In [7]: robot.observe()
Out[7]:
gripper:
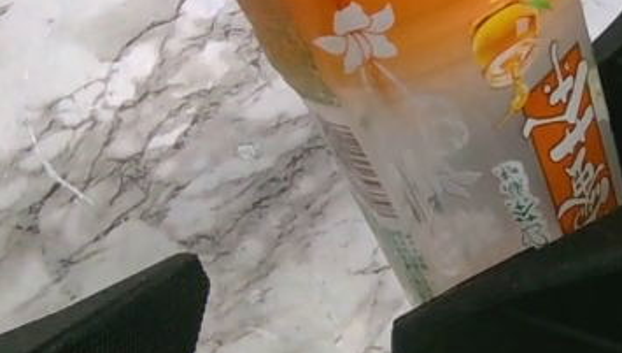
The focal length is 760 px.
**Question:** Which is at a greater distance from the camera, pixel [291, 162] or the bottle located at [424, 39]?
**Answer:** Pixel [291, 162]

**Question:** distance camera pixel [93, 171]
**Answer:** 34.9 centimetres

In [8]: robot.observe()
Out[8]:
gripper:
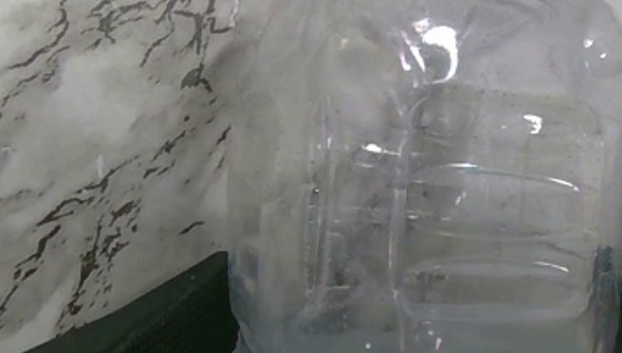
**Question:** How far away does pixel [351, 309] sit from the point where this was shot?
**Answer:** 11.3 centimetres

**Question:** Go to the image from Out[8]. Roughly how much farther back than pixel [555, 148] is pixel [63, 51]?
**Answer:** 2.6 centimetres

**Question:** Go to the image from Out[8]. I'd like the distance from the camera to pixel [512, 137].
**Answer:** 12.2 centimetres

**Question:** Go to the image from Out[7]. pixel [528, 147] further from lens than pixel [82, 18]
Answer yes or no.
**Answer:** No

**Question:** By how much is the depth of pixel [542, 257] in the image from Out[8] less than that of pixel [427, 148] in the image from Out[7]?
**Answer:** 2.7 centimetres

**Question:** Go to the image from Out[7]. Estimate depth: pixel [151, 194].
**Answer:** 35.6 centimetres

